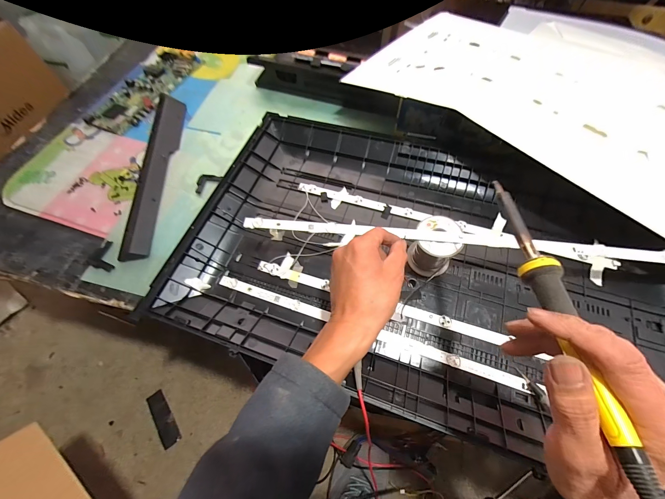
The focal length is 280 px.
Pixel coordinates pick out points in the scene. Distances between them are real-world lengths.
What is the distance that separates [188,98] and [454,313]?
2.304 feet

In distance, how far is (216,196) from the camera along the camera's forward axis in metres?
0.464

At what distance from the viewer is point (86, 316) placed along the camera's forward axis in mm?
688

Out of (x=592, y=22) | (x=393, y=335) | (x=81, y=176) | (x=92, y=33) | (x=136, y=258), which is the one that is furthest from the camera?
(x=92, y=33)

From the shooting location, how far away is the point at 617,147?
41.5 cm

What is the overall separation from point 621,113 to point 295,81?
0.587 metres

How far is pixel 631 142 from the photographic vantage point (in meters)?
0.419

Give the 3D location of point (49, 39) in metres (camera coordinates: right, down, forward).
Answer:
(-0.917, -0.681, 0.908)

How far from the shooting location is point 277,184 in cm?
51.1

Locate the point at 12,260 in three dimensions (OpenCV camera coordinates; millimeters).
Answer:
(-517, 17, 452)

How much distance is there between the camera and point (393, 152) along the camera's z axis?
496 millimetres

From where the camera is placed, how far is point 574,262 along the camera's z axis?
0.405 m

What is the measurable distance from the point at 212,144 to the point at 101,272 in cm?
30.4

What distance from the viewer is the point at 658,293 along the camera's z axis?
373 millimetres

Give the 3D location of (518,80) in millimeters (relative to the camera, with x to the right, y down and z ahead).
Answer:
(325, -296, 490)

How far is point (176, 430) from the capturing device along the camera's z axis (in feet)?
1.911

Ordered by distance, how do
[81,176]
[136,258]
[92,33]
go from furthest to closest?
[92,33], [81,176], [136,258]

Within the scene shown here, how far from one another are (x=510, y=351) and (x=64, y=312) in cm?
93.4

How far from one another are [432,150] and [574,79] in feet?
1.014

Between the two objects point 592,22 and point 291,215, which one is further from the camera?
point 592,22

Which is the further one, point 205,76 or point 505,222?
point 205,76

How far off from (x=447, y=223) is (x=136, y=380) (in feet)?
2.379
